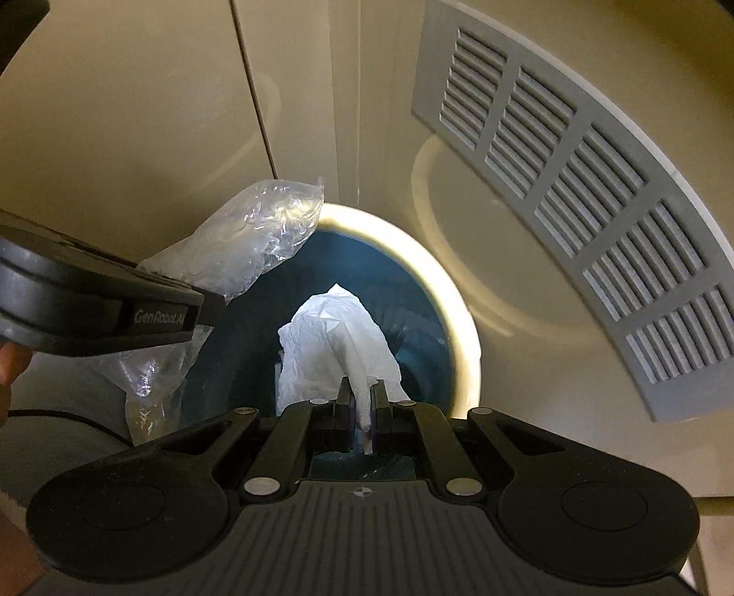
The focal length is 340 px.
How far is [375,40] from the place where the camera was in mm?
170

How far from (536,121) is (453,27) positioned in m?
0.06

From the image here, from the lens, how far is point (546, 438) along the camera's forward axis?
0.07 m

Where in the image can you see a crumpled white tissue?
[335, 339]

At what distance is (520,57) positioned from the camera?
0.10 m

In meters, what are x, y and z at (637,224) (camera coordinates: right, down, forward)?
(0.108, -0.032, 0.101)

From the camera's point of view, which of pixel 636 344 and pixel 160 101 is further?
pixel 160 101

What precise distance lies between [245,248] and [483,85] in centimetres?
15.1

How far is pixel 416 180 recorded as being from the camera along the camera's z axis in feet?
0.79

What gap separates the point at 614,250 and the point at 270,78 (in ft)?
0.82

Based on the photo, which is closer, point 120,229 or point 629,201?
point 629,201

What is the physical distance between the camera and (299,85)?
231 millimetres

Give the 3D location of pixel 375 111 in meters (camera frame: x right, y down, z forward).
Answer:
(0.008, -0.145, 0.227)

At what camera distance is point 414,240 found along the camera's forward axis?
0.27 m

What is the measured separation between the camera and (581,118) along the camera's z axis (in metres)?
0.10

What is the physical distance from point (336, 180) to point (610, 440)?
0.36 m

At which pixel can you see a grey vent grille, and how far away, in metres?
[596,192], 0.113 metres

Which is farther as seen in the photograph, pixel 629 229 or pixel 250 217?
pixel 250 217

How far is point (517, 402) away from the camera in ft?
0.92
